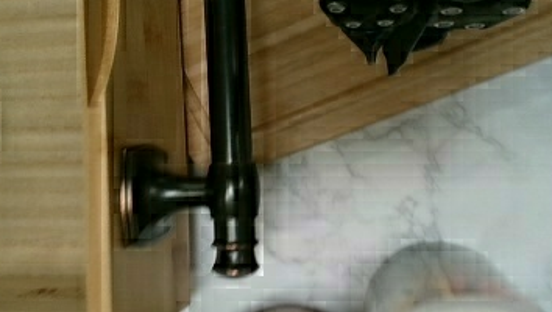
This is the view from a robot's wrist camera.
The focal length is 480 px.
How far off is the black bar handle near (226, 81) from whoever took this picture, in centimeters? about 24.6 cm
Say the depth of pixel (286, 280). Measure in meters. about 0.329 m
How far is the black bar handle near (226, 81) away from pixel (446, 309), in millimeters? about 147 mm
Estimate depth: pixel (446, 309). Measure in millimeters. about 173 mm
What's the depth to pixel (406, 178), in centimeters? about 31.2 cm
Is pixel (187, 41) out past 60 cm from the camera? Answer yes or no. no
